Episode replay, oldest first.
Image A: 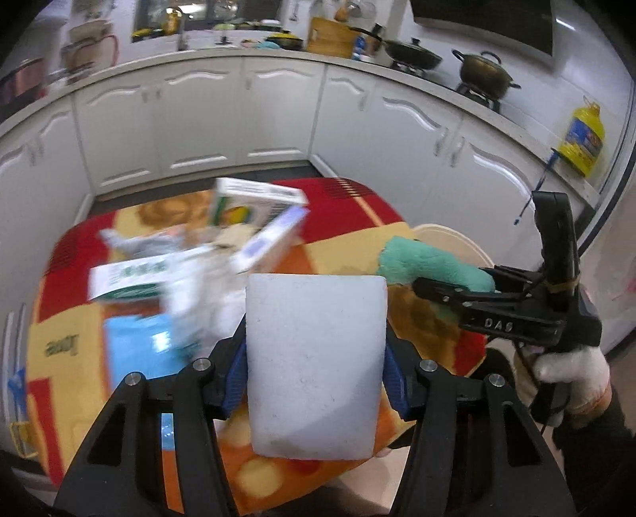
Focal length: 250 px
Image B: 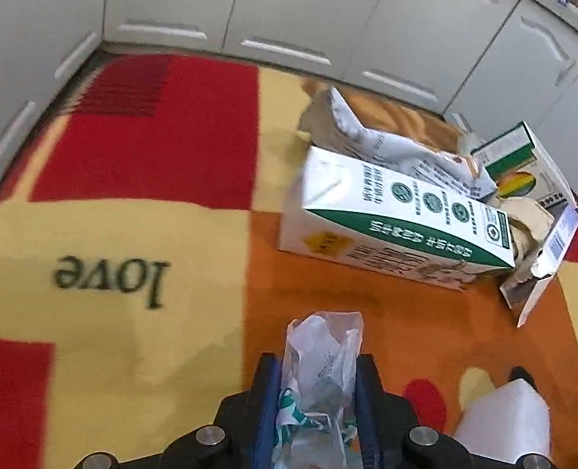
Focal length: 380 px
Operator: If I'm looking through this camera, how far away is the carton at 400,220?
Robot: 164 millimetres
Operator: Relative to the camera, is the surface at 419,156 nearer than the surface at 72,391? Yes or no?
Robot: no
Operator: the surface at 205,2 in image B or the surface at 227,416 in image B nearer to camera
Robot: the surface at 227,416 in image B
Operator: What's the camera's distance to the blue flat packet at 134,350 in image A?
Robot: 143 millimetres
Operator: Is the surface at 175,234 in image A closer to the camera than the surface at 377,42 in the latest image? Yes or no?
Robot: yes
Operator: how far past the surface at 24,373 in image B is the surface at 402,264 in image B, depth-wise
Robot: 67 millimetres
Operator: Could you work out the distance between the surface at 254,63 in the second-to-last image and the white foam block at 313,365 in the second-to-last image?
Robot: 1354 millimetres
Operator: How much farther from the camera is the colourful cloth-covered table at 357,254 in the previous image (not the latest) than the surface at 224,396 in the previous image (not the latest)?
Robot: 251 millimetres
